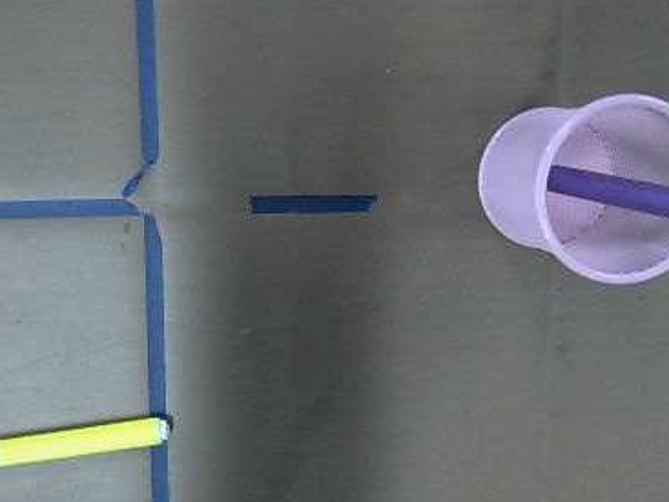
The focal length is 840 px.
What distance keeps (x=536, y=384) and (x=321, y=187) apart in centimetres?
18.1

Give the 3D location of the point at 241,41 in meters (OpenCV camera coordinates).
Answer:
(-0.052, -0.117, 0.467)

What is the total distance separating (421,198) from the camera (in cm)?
49.6

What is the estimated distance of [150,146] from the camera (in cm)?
46.9

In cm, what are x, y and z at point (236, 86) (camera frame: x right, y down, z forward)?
(-5.5, -9.2, 47.1)

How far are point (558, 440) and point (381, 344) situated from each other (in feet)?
0.426

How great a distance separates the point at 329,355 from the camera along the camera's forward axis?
50.2cm

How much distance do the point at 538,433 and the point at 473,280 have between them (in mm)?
107

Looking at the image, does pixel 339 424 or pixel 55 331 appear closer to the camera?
pixel 55 331

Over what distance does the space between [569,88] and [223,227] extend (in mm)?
217

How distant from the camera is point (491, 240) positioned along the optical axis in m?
0.506

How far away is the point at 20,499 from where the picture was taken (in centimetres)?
48.9

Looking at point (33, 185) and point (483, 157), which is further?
point (483, 157)

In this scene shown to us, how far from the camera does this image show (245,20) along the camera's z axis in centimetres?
46.6

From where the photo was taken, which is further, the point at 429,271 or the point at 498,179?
the point at 429,271

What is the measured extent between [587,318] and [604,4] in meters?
0.185

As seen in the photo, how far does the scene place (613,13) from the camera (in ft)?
1.627

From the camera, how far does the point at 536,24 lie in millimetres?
490

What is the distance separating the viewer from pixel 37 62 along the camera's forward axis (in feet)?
1.488

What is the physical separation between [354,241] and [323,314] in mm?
47

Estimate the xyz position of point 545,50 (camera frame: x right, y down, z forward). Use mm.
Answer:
(122, -116, 493)
